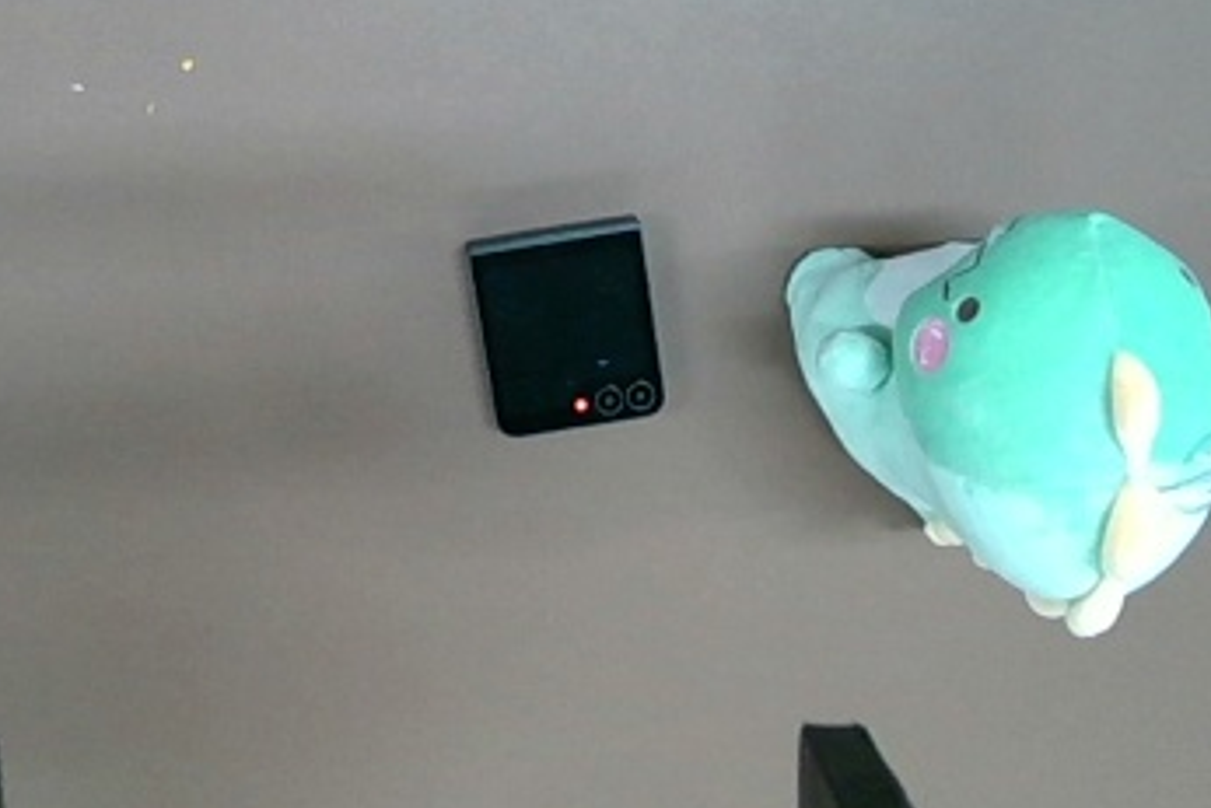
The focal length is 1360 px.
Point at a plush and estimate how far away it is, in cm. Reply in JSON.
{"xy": [1023, 379], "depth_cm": 39.0}
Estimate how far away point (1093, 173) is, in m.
0.551
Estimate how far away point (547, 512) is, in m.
0.578
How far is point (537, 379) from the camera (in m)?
0.551
